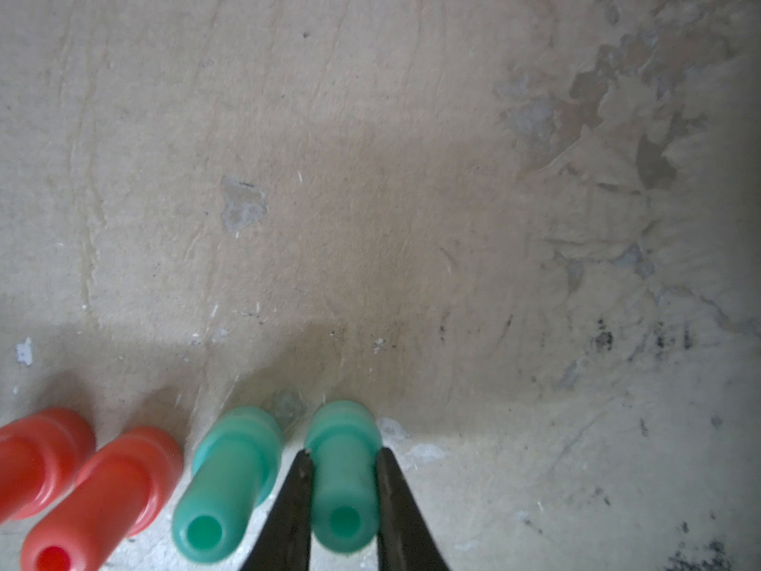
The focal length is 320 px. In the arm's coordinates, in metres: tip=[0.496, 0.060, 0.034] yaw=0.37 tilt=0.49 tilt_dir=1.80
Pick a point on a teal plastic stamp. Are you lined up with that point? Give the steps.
Teal plastic stamp: at (344, 515)
Spot straight below the gripper: (343, 467)
Gap right in the picture ≈ -0.001 m
Gap up in the picture ≈ -0.001 m
Picture right, in the arm's axes = (cos(yaw), sin(yaw)) = (cos(0.37), sin(0.37)) = (0.932, 0.362)
Picture up, in the arm's axes = (-sin(yaw), cos(yaw)) = (-0.362, 0.932)
Move = gap right × picture right + gap up × picture up = -0.001 × (0.932, 0.362) + (-0.001) × (-0.362, 0.932) = (-0.001, -0.001) m
Target = tip + move = (0.496, 0.060) + (-0.001, -0.001) = (0.495, 0.059) m
Distance to move = √((-0.001)² + (-0.001)²) = 0.001 m
Lined up (within 0.02 m)? 0.001 < 0.02, so yes
